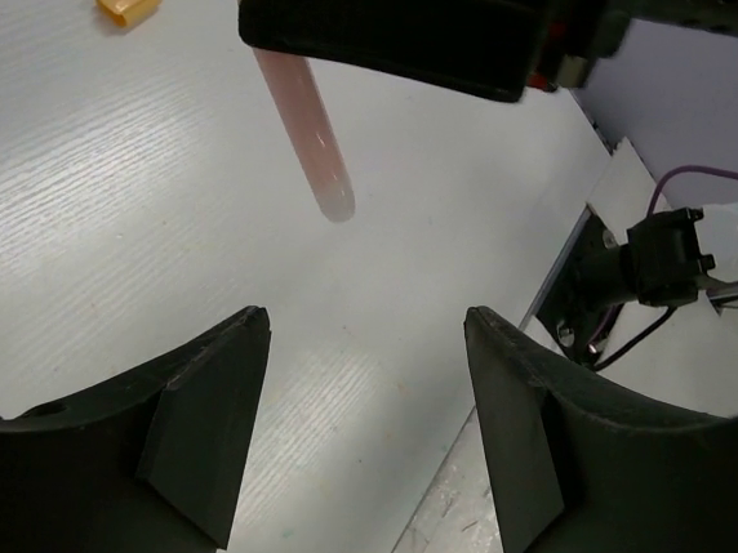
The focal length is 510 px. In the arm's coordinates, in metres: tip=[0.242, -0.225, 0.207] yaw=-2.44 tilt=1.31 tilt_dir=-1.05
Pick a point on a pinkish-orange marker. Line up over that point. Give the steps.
Pinkish-orange marker: at (292, 84)
Where the gripper would land: (186, 385)
Gap right in the image ≈ -0.028 m (as if seen from straight overhead; perspective puts the point's pixel right of the landing spot)
Gap up in the image ≈ 0.072 m
Image right, in the arm's axes = (cos(yaw), sin(yaw)) = (cos(-2.44), sin(-2.44)) = (-0.764, -0.645)
Image up, in the arm's axes = (-sin(yaw), cos(yaw)) = (0.645, -0.764)
Move = gap right × image right + gap up × image up = -0.028 × (-0.764, -0.645) + 0.072 × (0.645, -0.764) = (0.068, -0.037) m
New position = tip + move = (0.242, -0.225) + (0.068, -0.037) = (0.310, -0.262) m
Length of the move = √(0.068² + (-0.037)²) = 0.077 m
Lined up before moving (within 0.02 m)? 0.077 ≥ 0.02, so no
